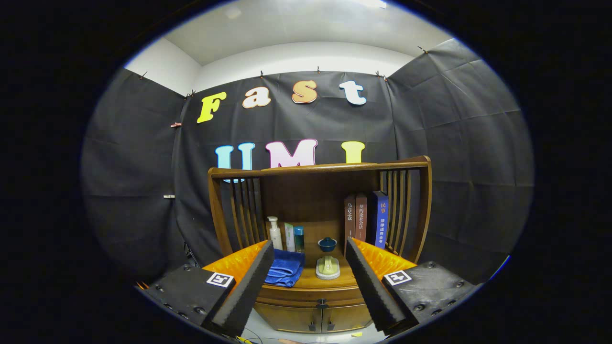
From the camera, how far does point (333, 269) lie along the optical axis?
1.296ft

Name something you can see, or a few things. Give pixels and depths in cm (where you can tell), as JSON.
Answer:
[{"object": "small dark knob", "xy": [322, 302]}, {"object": "countertop", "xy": [334, 282], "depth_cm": 35.8}, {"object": "folded blue towel", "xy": [286, 269], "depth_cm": 37.3}, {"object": "wooden cabinet", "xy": [319, 191], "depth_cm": 67.1}, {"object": "small dark lidded pot", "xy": [328, 244], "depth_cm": 55.5}]

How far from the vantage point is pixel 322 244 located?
1.843 feet

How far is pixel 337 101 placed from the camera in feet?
3.48

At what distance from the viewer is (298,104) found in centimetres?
105.8

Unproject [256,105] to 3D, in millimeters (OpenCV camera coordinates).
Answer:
(-419, -652, 1050)

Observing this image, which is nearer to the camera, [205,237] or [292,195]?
[292,195]

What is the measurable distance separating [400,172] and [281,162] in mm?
767

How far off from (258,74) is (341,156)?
1.22 m

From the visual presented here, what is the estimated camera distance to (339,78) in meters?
1.09

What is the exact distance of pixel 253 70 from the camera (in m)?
1.13

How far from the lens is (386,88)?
42.05 inches

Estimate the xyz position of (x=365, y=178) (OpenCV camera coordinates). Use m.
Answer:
(0.241, 0.000, 0.650)

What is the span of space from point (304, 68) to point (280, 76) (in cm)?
27.2

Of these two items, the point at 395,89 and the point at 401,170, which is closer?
the point at 401,170

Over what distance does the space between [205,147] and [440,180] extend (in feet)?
5.35

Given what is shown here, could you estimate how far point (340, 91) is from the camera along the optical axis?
3.510ft

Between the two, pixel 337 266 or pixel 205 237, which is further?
pixel 205 237
